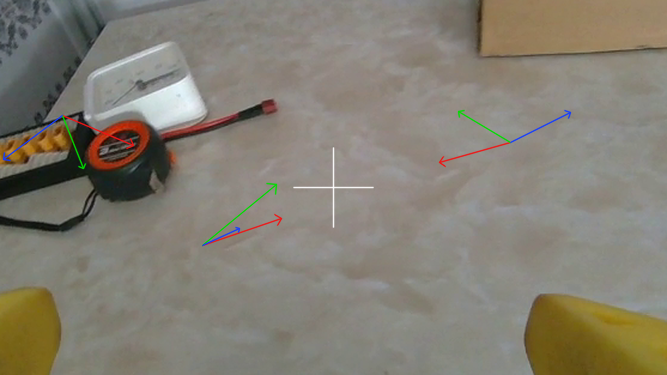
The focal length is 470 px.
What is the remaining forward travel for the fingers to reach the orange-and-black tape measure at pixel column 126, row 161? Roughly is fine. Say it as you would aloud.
eight inches
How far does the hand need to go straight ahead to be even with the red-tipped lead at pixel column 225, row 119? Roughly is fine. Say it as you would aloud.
eleven inches
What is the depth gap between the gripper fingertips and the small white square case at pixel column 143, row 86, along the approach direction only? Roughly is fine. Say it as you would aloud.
twelve inches
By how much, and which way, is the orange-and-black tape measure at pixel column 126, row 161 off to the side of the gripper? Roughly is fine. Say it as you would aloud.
left: four inches
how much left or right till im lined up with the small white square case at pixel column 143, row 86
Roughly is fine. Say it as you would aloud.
left: five inches
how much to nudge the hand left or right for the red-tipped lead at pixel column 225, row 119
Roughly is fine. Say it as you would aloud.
left: two inches
